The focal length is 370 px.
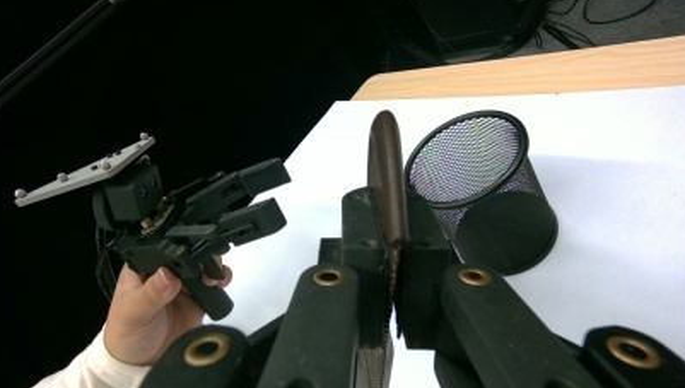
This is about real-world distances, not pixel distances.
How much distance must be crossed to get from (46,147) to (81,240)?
0.274 meters

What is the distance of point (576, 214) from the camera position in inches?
11.22

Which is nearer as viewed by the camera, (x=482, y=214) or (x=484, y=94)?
(x=482, y=214)

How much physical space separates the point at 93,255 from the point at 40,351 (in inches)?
11.52

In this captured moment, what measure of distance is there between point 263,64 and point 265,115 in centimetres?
18.1

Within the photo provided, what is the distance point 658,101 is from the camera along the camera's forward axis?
304mm

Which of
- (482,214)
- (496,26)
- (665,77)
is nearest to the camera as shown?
(482,214)

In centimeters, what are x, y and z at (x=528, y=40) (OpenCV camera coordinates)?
(79.1, -65.3, 155.4)

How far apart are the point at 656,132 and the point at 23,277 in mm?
1357

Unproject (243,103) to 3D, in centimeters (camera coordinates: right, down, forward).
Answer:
(-34.8, -31.9, 131.2)

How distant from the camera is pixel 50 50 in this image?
0.965 metres

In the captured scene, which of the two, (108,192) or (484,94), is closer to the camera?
(108,192)

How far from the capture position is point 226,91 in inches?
49.91

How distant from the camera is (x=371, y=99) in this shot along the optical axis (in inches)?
25.87

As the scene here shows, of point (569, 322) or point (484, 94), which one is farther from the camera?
point (484, 94)

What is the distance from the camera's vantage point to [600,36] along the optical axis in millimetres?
1326

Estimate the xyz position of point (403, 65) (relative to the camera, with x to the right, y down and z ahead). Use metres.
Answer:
(0.266, -0.553, 1.597)

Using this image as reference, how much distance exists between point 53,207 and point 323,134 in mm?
872

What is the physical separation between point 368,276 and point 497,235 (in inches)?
8.01

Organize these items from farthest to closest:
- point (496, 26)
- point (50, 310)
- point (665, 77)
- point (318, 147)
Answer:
point (496, 26)
point (50, 310)
point (318, 147)
point (665, 77)

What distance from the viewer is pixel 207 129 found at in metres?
1.243

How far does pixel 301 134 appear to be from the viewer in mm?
1490

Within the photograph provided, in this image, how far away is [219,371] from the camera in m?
0.054
